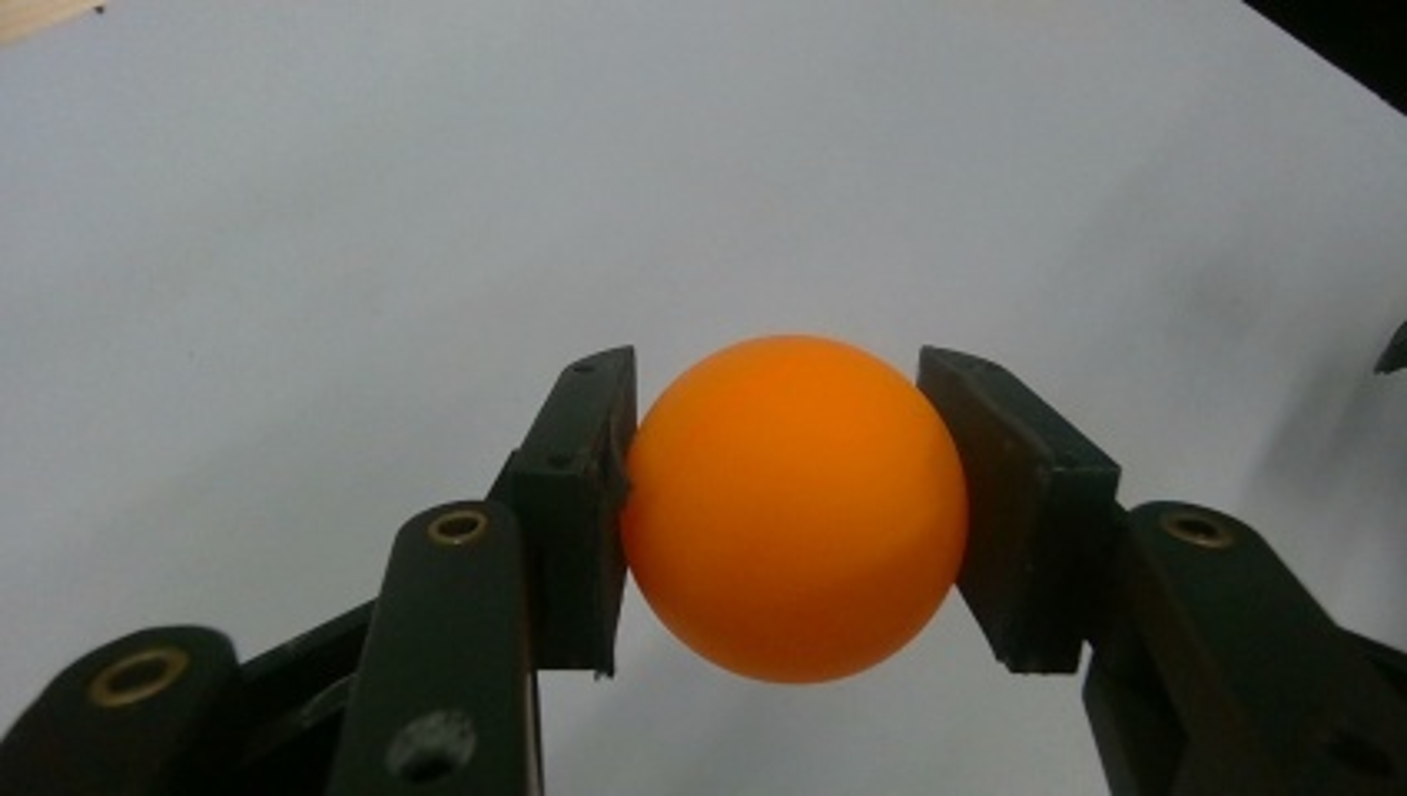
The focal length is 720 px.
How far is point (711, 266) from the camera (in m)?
0.232
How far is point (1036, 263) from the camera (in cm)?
26.1
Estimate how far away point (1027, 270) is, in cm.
25.9
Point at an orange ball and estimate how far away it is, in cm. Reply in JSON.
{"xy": [794, 522], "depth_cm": 8.0}
